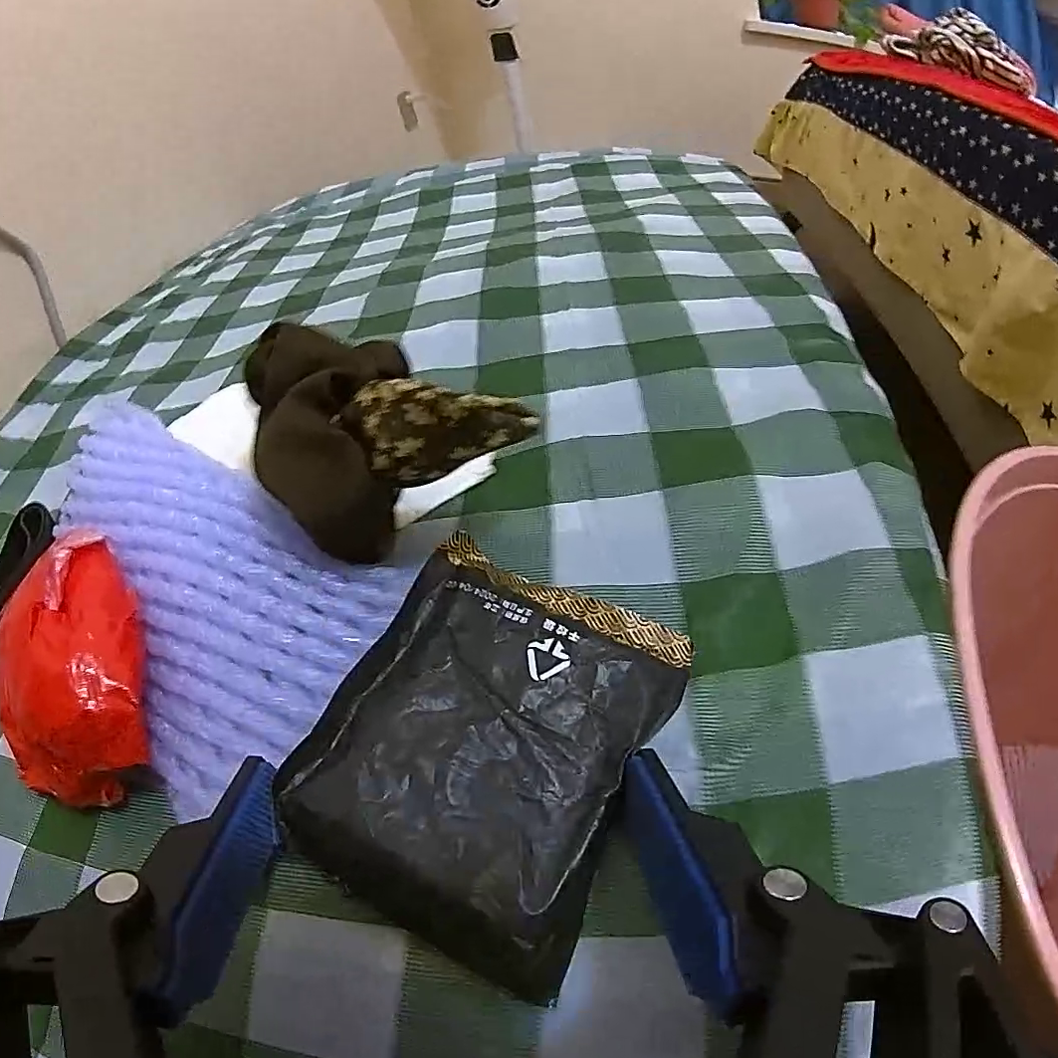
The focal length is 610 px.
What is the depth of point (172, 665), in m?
0.134
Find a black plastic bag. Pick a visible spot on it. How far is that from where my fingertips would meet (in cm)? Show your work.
Where the fingertips would meet: at (452, 785), depth: about 12.9 cm
Black plastic bag: at (451, 786), depth: about 11.0 cm
Ahead = object depth - fingertip depth = 11.0 - 12.9 = -1.9 cm
Right of the fingertips: about 0.0 cm
Down from the fingertips: about -0.5 cm
Straight-line distance = sqrt(ahead^2 + right^2 + down^2) = sqrt((-1.9)^2 + 0.0^2 + (-0.5)^2) = 2.0 cm
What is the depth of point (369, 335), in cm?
25.3
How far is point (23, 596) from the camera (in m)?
0.138
